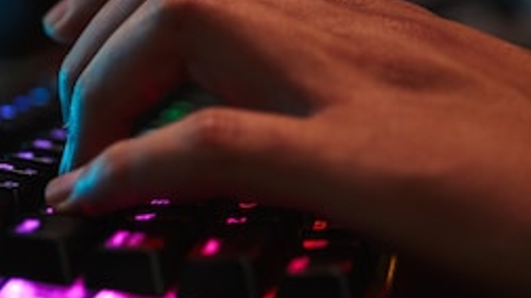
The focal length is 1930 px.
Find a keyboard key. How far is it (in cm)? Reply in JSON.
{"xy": [141, 254], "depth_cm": 35.9}
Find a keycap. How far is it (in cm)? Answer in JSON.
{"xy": [47, 248], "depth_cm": 36.4}
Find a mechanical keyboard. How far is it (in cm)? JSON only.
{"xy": [93, 290], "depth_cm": 36.2}
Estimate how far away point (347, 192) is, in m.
0.363
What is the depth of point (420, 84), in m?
0.387
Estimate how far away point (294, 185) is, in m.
0.367
